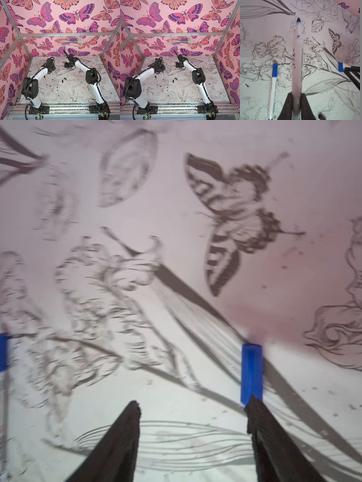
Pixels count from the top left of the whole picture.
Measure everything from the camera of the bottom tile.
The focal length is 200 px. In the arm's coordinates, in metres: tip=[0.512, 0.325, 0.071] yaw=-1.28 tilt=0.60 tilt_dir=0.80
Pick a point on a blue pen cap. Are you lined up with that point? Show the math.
Blue pen cap: pixel (252, 370)
Where the gripper would land if it went straight down: (214, 375)
Error right in the image ≈ 0.026 m
Error up in the image ≈ 0.007 m
Image right, in the arm's axes = (cos(yaw), sin(yaw)) = (cos(-1.28), sin(-1.28)) = (0.287, -0.958)
Image up, in the arm's axes = (-sin(yaw), cos(yaw)) = (0.958, 0.287)
Move = error right × image right + error up × image up = 0.026 × (0.287, -0.958) + 0.007 × (0.958, 0.287) = (0.014, -0.023) m
Goal = tip + move = (0.512, 0.325) + (0.014, -0.023) = (0.526, 0.302) m
Distance to move = √(0.014² + (-0.023)²) = 0.027 m
Lined up (within 0.02 m)? 0.027 ≥ 0.02, so no
